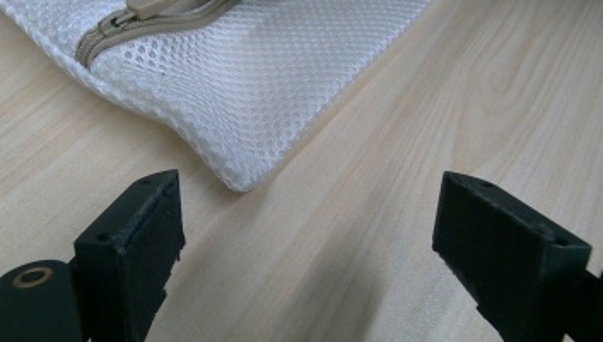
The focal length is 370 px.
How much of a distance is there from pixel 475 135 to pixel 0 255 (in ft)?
0.582

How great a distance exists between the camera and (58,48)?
0.413 feet

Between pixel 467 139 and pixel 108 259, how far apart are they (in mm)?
144

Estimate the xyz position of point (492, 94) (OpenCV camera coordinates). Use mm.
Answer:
(86, -34, 173)

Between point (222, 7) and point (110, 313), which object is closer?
point (110, 313)

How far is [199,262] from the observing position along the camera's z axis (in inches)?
4.56

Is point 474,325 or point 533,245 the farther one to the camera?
point 474,325

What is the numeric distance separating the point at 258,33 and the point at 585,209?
152 mm

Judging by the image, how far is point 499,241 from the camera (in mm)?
77

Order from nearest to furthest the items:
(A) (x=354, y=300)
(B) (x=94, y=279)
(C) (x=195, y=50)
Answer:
(B) (x=94, y=279) < (A) (x=354, y=300) < (C) (x=195, y=50)

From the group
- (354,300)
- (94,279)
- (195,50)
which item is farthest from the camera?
(195,50)

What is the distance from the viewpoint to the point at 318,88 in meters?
0.155

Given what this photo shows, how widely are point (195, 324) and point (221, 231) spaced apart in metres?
0.029

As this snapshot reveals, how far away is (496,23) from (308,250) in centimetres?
16.0

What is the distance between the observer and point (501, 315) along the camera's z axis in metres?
0.076

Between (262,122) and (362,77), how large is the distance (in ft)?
0.171

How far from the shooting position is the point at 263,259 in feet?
0.394

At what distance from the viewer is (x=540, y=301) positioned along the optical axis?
0.069 meters

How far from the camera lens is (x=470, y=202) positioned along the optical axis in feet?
0.278

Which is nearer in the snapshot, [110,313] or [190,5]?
[110,313]

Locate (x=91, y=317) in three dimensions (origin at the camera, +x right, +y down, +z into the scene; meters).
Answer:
(-0.037, 0.025, 0.062)

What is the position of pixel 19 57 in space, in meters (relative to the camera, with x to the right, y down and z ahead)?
(-0.111, -0.045, 0.137)

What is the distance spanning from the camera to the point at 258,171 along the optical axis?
5.13 inches
